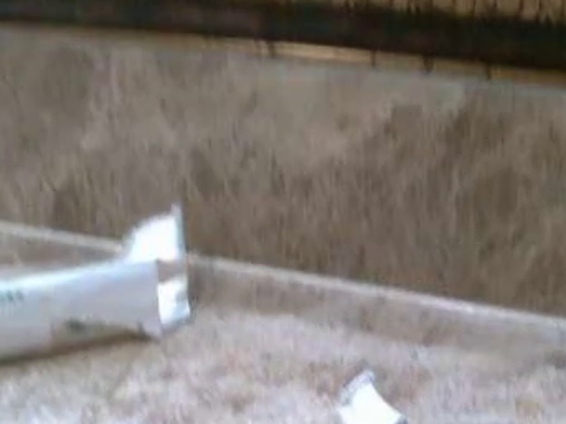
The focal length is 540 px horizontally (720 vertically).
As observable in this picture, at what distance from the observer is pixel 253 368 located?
1.095ft

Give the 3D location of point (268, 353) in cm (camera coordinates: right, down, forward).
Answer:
(-0.9, 6.9, 34.4)

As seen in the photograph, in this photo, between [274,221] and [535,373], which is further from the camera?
[274,221]

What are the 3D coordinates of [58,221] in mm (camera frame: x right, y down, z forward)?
(-190, 8, 478)

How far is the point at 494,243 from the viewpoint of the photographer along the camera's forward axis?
1.202 ft

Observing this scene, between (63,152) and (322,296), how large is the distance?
0.23m

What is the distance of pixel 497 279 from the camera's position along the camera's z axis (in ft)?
1.22

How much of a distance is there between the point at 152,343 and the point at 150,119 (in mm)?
138

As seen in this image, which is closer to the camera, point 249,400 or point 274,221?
point 249,400

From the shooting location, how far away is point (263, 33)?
383 mm

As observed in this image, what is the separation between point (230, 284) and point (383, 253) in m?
0.12

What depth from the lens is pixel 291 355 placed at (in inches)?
13.53

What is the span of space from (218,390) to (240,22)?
0.19 meters

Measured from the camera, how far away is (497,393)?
1.005 feet

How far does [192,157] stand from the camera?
0.42 m

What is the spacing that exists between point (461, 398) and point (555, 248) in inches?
4.56

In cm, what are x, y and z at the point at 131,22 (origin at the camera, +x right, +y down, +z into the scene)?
(-10.8, -10.1, 41.0)

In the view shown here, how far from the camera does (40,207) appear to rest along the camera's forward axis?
0.48 meters

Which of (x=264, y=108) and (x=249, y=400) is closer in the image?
(x=249, y=400)

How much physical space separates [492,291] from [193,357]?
0.21 meters

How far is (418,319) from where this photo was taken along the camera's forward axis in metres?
0.37
